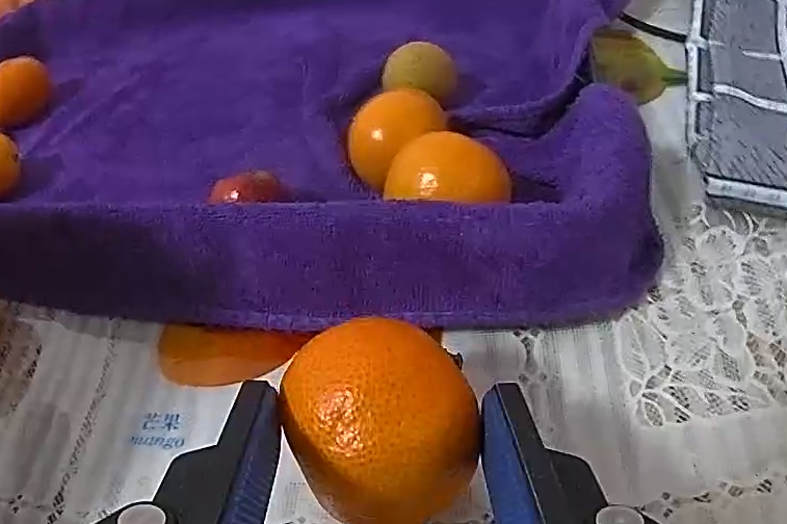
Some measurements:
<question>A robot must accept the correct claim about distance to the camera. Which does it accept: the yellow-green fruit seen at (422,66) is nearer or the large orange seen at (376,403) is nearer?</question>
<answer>The large orange is nearer.</answer>
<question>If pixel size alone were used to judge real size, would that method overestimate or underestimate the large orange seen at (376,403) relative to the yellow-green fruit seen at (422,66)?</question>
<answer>Overestimate.</answer>
